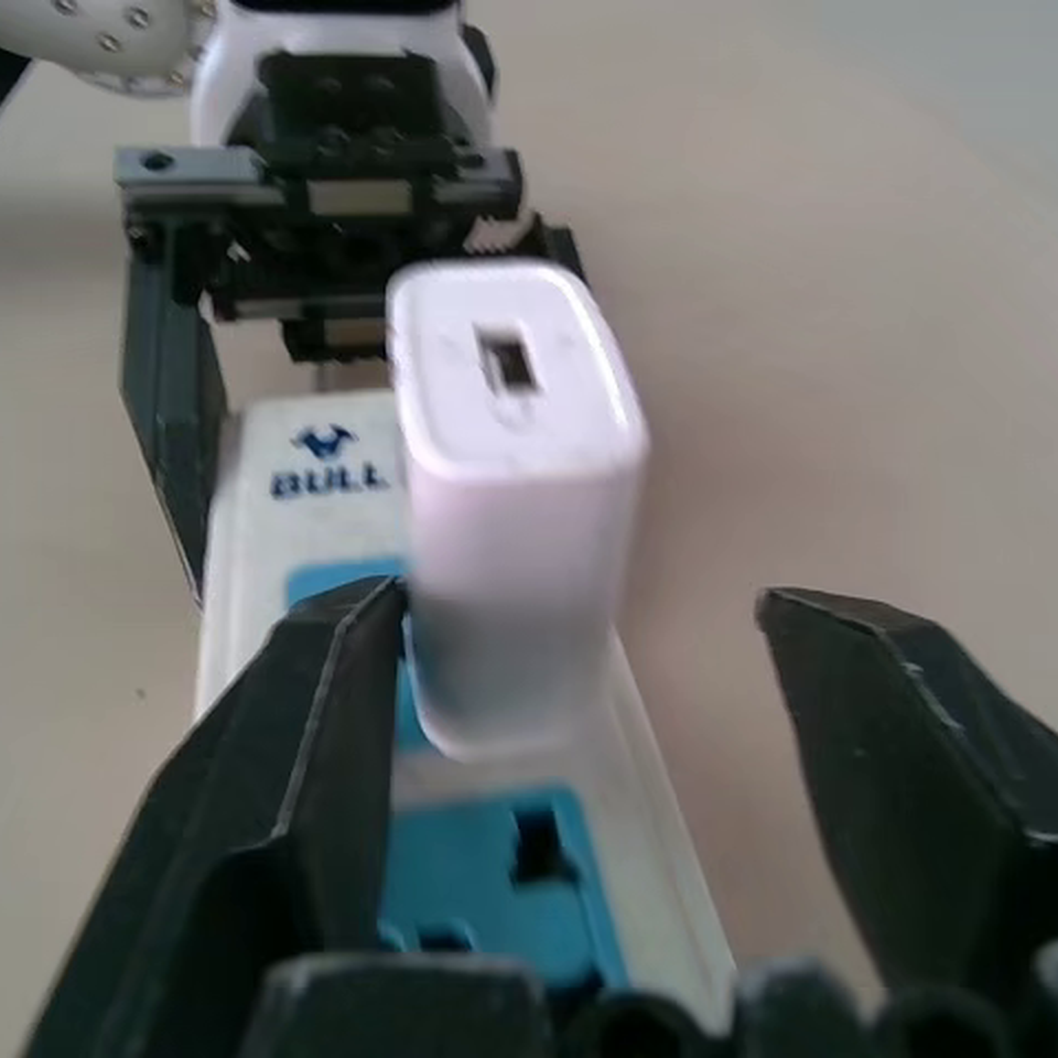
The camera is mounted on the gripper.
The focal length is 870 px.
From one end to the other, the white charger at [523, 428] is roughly 6.2 cm.
